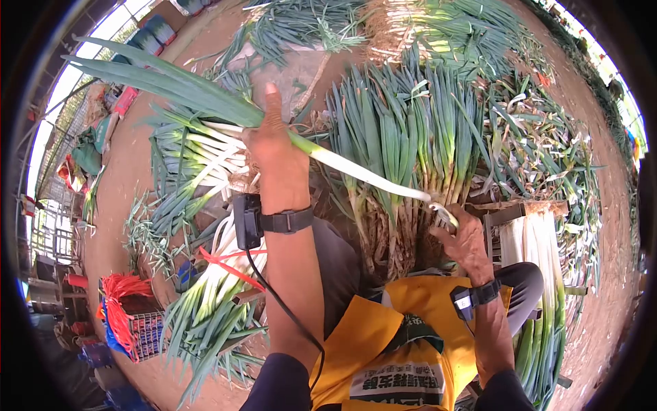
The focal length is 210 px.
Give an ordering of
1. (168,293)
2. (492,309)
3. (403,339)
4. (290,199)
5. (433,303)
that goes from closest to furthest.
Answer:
(290,199)
(492,309)
(403,339)
(433,303)
(168,293)

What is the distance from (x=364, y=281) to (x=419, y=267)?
0.221 meters

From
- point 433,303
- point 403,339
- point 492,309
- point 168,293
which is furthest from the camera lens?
point 168,293

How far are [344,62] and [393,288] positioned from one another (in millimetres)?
1163

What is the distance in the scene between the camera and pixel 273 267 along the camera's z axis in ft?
0.802

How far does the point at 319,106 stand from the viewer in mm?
926

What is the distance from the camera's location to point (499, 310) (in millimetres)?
250

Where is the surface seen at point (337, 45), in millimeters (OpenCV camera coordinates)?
(37, -993, 1028)

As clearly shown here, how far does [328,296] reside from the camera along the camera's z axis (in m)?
0.303

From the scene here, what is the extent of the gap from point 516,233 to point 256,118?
70.1 cm

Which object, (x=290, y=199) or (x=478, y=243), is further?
(x=478, y=243)

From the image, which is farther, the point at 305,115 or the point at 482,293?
the point at 305,115

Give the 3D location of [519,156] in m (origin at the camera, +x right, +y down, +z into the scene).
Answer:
(0.918, -0.243, 0.700)

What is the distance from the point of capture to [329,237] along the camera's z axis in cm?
32.2

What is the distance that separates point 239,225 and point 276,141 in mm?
108

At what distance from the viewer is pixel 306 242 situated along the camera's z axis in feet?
0.823

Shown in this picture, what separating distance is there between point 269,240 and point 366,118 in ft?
2.094

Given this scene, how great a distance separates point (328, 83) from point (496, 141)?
2.950ft

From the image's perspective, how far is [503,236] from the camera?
0.503 metres

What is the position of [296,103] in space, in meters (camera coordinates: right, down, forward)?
(-0.175, -0.505, 0.941)

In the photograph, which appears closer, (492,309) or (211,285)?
(492,309)

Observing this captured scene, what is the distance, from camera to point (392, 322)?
35.5 cm

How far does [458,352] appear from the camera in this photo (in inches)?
11.72
